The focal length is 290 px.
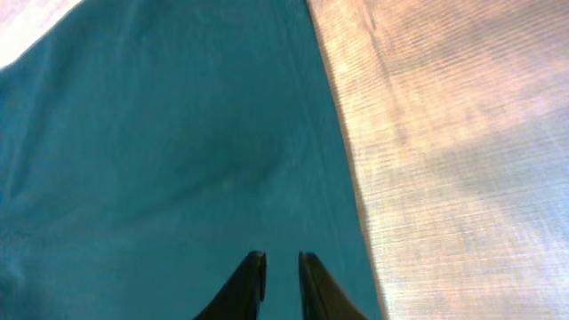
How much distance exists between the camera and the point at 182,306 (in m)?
0.24

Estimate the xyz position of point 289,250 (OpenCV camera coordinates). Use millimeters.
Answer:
(5, 61, 194)

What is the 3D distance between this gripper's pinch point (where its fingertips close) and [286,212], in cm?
9.6

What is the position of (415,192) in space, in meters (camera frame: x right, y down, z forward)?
(0.074, 0.018, 0.158)

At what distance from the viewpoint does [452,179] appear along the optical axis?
0.15 meters

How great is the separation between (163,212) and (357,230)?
0.15 meters

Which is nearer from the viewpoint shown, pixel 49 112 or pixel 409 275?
pixel 409 275

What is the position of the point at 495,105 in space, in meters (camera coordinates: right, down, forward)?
(0.103, -0.026, 0.138)

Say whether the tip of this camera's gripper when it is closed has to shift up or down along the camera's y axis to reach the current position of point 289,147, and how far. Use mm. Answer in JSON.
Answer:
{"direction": "up", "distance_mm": 42}

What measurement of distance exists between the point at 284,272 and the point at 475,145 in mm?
138

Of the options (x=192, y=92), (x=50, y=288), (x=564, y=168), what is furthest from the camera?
(x=50, y=288)

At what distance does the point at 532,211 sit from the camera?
0.14 m

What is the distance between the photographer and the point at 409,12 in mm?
146

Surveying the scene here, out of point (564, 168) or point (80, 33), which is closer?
point (564, 168)

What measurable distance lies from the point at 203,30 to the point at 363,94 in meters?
0.12

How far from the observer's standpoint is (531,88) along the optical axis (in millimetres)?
132

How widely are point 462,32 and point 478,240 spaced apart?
106 mm

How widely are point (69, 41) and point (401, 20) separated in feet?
0.88

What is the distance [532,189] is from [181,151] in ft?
0.70

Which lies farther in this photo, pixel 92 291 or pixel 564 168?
pixel 92 291

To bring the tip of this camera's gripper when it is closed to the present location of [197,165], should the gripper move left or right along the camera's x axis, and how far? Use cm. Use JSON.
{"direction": "left", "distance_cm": 6.2}

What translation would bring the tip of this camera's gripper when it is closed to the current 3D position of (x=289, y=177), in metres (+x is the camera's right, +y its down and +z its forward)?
(0.005, -0.023, 0.091)

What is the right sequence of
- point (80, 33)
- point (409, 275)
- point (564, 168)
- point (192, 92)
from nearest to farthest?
point (564, 168), point (409, 275), point (192, 92), point (80, 33)

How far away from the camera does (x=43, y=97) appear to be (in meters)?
0.27

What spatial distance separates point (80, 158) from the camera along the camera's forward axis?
26.6 centimetres

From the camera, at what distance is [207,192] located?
213 millimetres

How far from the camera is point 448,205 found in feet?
0.50
